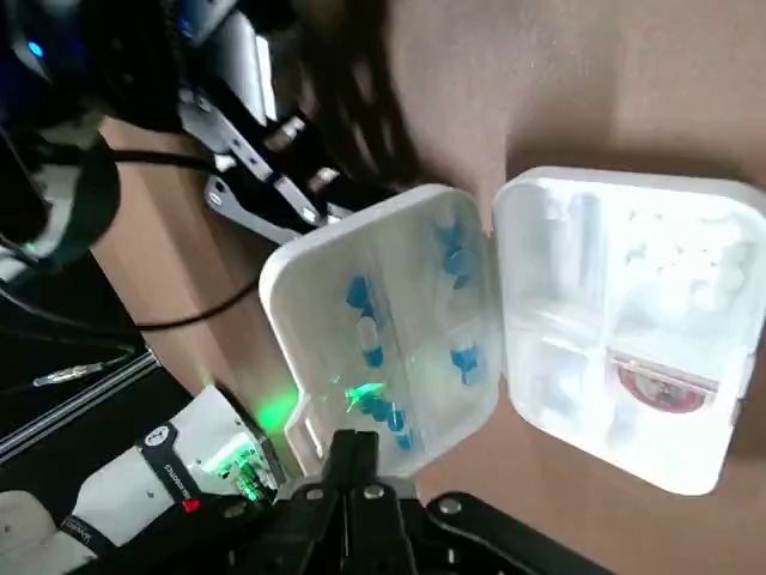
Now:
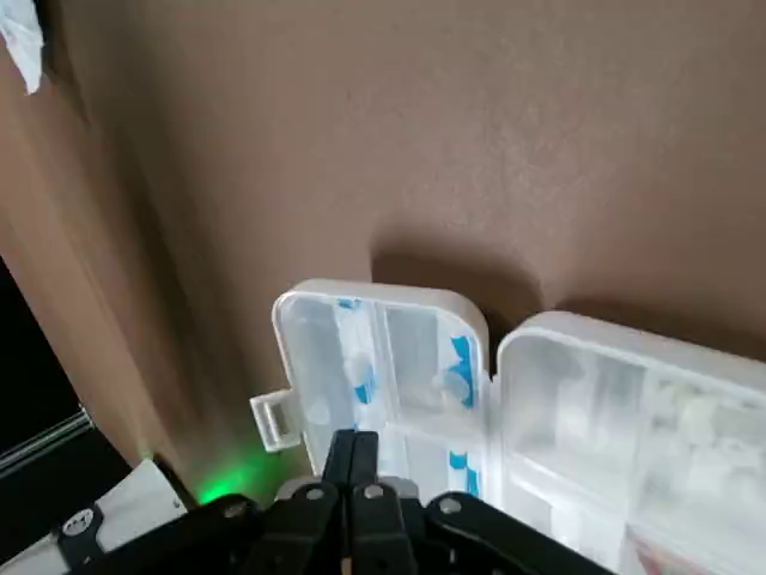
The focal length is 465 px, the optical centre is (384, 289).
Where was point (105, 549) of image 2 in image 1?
[181, 457]
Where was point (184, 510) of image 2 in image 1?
[245, 428]
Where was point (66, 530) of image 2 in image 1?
[147, 441]
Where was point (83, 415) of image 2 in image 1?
[150, 355]
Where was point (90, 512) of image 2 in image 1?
[165, 428]
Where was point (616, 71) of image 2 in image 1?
out of view
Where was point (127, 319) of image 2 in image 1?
[182, 251]
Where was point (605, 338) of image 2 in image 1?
[583, 178]
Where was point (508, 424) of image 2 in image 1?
[511, 278]
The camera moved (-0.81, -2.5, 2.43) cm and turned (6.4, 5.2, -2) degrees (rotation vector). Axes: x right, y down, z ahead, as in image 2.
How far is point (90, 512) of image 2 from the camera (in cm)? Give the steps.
Same point in image 1: (165, 428)
Lens distortion: small
With the camera's turn undone = (165, 428) rotated by (-6.4, -5.2, 2) degrees = (94, 486)
Disparity in y = 486 - 512 = -26 px
Pixels from centre = 486 - 289 = 197 px
Depth = (focal length * move down - pixels from centre * move ahead) / disparity = (465 * (-2.5) - 197 * 2.43) / (-26) = (-1162.5 - 478.71) / (-26) = -1641.21 / (-26) = 63.1 cm
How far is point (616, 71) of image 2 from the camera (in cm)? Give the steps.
Same point in image 1: out of view, so can't triangulate
Depth ~ 9.6 cm
